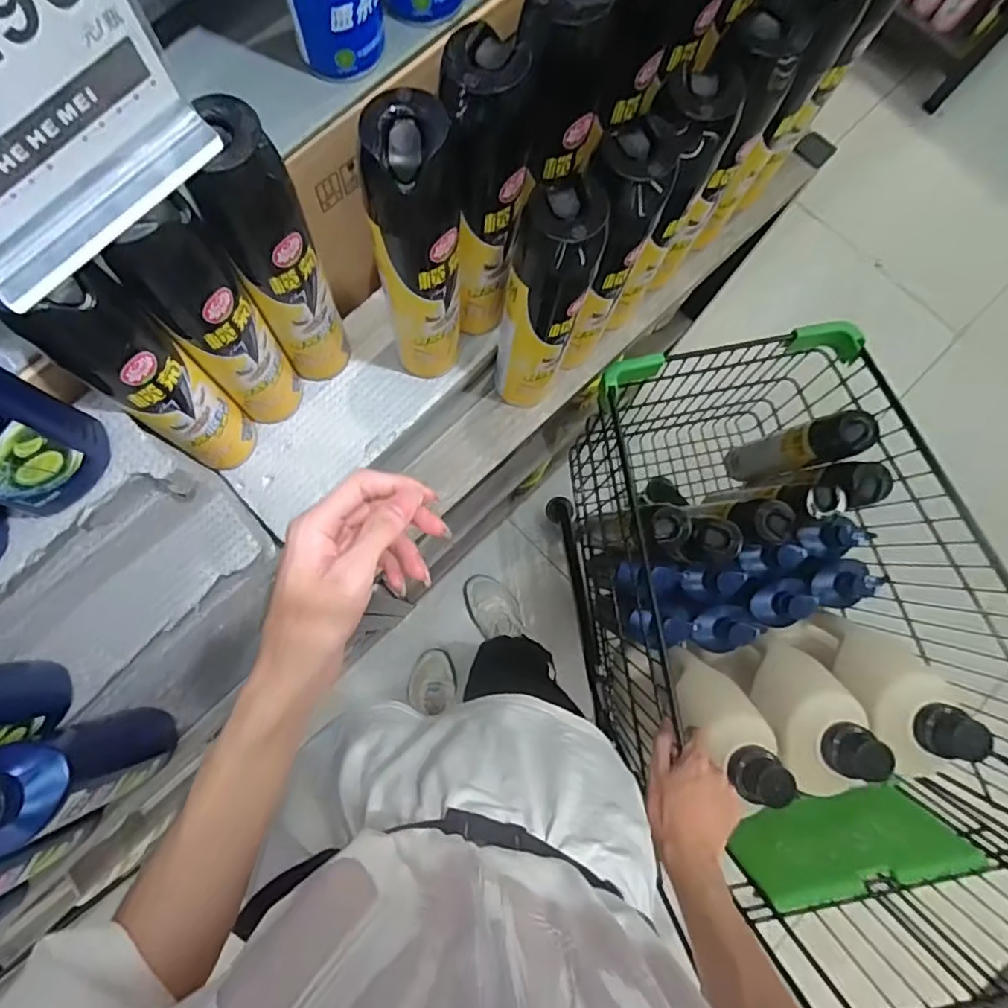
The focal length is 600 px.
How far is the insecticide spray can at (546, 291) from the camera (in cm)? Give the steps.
Edge pixels: (581, 174), (503, 401)
True size ≈ 20.7 cm
Size in the image = √((581 - 503)² + (401 - 174)²) = 240 px
Depth = focal length · true size / size in the image = 600 · 20.7 / 240 = 51.8 cm
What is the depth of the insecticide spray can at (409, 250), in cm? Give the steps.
Edge pixels: (397, 86), (433, 377)
True size ≈ 23.5 cm
Size in the image = √((433 - 397)² + (377 - 86)²) = 293 px
Depth = focal length · true size / size in the image = 600 · 23.5 / 293 = 48.1 cm
